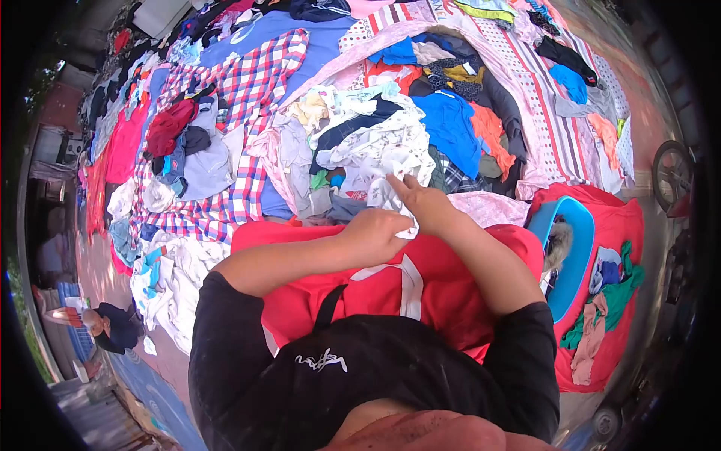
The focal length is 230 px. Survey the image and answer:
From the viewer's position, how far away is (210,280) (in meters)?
0.327

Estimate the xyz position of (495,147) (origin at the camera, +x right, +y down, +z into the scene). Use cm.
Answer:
(48.7, -23.4, 67.4)

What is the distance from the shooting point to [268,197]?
96.7 cm

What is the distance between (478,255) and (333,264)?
22.9cm

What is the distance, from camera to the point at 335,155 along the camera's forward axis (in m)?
0.741

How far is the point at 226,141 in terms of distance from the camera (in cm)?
103.1

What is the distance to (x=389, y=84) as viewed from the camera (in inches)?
34.35

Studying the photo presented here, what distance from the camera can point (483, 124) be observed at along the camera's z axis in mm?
720

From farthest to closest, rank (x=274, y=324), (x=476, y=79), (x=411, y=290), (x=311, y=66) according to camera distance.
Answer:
1. (x=311, y=66)
2. (x=476, y=79)
3. (x=411, y=290)
4. (x=274, y=324)

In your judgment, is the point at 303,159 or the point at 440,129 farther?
the point at 303,159

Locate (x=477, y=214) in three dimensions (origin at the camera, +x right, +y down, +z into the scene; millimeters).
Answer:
(374, 0, 640)

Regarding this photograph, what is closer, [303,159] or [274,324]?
[274,324]

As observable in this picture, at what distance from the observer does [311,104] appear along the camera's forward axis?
2.895 ft

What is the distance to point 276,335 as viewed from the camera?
438mm

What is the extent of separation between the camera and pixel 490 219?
2.086 ft

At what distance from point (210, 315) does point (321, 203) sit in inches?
24.27

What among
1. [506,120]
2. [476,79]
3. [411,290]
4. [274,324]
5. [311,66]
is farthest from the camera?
[311,66]

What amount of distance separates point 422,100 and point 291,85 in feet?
2.191

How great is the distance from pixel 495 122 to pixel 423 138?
35.1 cm

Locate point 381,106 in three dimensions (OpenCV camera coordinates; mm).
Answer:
(93, -384, 761)

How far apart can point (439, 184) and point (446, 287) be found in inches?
13.39

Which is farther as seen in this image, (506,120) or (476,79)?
(476,79)

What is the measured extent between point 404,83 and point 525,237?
75.7cm
